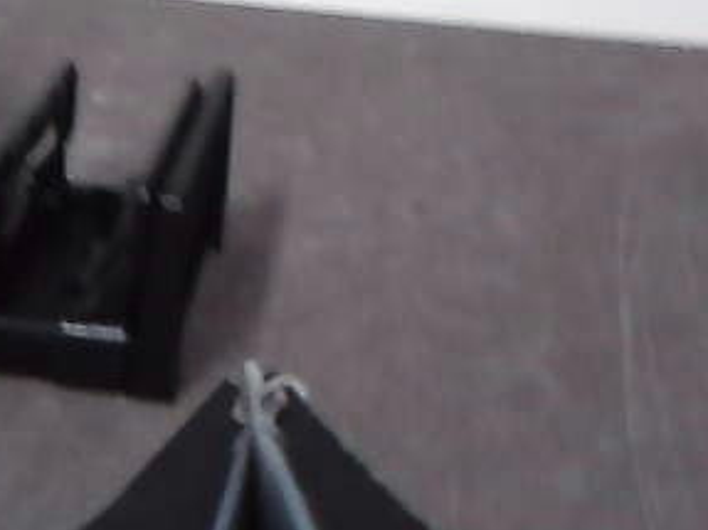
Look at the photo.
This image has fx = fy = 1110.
Determine whether the spot at pixel column 642, row 72 or the spot at pixel column 647, row 176 is closer to the camera.
The spot at pixel column 647, row 176, it seems.
Determine the distance from the spot at pixel column 647, row 176 to the spot at pixel column 504, row 168. In centimetres, please.
Approximately 7.5cm.
When you look at this photo, can you tell me which of the two, the spot at pixel column 173, row 171 or the spot at pixel column 376, row 30, is positioned farther away from the camera that took it?
The spot at pixel column 376, row 30, it's more distant.
How far back from the lens is the spot at pixel column 87, row 75? In centimetres, please.
Somewhere near 62.2cm.
